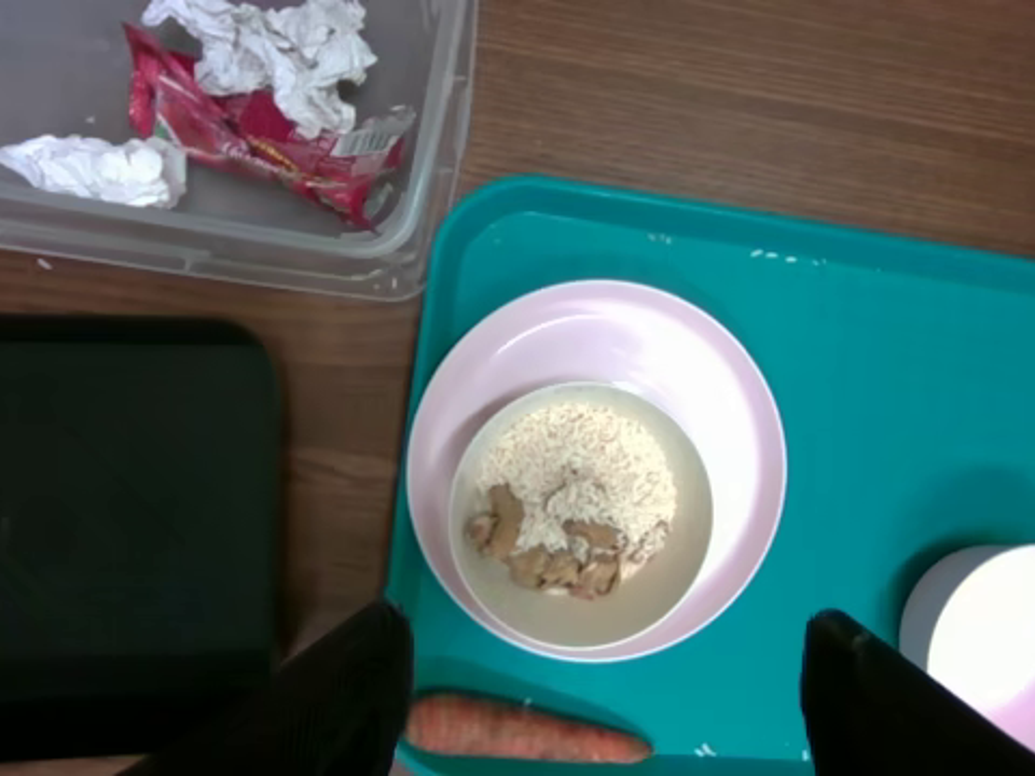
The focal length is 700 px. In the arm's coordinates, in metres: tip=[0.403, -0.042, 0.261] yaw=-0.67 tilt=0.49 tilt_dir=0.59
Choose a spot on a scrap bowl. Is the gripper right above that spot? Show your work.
Scrap bowl: pixel (581, 518)
Where the gripper would land: (525, 466)
Offset right in the image ≈ 0.025 m
Offset up in the image ≈ -0.024 m
Image right, in the arm's axes = (cos(yaw), sin(yaw)) = (cos(-0.67), sin(-0.67)) = (0.784, -0.621)
Image up, in the arm's axes = (-sin(yaw), cos(yaw)) = (0.621, 0.784)
Move = offset right × image right + offset up × image up = 0.025 × (0.784, -0.621) + (-0.024) × (0.621, 0.784) = (0.005, -0.034) m
Target = tip + move = (0.403, -0.042) + (0.005, -0.034) = (0.408, -0.076) m
Length of the move = √(0.005² + (-0.034)²) = 0.034 m
Lined up (within 0.02 m)? 0.034 ≥ 0.02, so no
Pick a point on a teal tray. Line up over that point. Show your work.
Teal tray: pixel (891, 324)
Where the gripper would land: (525, 466)
Offset right in the image ≈ 0.201 m
Offset up in the image ≈ 0.075 m
Image right, in the arm's axes = (cos(yaw), sin(yaw)) = (cos(-0.67), sin(-0.67)) = (0.784, -0.621)
Image up, in the arm's axes = (-sin(yaw), cos(yaw)) = (0.621, 0.784)
Move = offset right × image right + offset up × image up = 0.201 × (0.784, -0.621) + 0.075 × (0.621, 0.784) = (0.204, -0.066) m
Target = tip + move = (0.403, -0.042) + (0.204, -0.066) = (0.607, -0.108) m
Length of the move = √(0.204² + (-0.066)²) = 0.214 m
Lined up to begin with (within 0.02 m)? 0.214 ≥ 0.02, so no
